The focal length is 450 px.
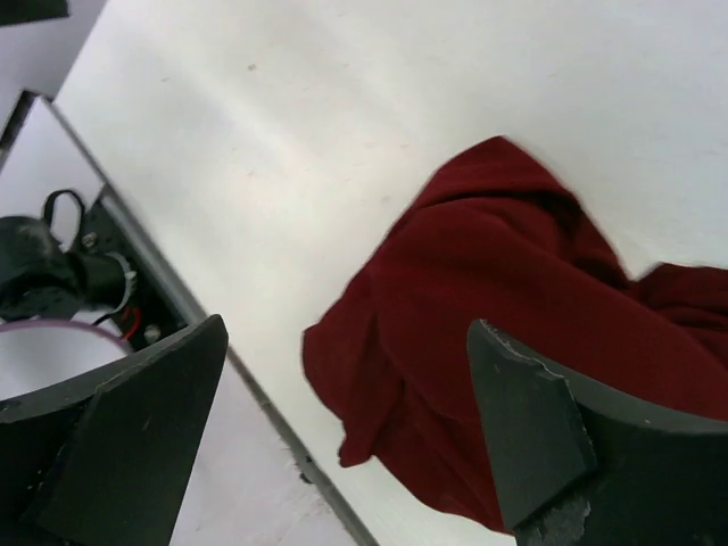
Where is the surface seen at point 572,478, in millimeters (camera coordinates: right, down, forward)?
(36, 34, 76)

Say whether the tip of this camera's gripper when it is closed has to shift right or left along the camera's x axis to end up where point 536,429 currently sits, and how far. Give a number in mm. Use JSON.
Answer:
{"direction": "right", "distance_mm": 42}

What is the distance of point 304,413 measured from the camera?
38.9cm

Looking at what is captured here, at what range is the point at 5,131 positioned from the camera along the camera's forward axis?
23.77 inches

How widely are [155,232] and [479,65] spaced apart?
0.362 m

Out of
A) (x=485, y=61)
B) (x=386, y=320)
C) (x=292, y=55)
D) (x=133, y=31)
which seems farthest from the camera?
(x=133, y=31)

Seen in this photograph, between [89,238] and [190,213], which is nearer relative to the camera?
[190,213]

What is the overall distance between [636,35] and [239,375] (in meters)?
0.410

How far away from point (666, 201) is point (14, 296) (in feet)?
1.605

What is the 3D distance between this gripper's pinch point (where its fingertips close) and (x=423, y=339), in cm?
8.7

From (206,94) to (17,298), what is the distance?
0.840ft

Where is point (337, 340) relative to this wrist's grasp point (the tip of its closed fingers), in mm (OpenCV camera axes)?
(-14, 29, 185)

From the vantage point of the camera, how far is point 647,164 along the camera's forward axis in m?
0.284

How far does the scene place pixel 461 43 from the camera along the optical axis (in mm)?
339

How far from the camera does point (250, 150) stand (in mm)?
425

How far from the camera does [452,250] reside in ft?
0.767

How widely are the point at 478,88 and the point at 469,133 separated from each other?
3.4 cm

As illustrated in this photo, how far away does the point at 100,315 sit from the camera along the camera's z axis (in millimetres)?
494

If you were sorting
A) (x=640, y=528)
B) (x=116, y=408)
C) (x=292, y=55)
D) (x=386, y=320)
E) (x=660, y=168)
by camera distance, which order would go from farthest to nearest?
(x=292, y=55)
(x=660, y=168)
(x=386, y=320)
(x=116, y=408)
(x=640, y=528)

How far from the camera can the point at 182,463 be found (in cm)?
11.5

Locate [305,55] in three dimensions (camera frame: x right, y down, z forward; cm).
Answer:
(-5.4, -20.4, 40.2)

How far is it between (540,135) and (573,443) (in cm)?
28.4

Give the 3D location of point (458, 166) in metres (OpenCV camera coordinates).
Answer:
(0.062, -0.075, 0.293)

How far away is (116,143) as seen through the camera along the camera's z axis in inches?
20.19

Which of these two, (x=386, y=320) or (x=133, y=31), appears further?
(x=133, y=31)

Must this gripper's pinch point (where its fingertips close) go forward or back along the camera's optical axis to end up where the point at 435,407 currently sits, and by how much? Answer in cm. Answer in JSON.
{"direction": "forward", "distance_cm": 7.4}

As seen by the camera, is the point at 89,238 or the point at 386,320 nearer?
the point at 386,320
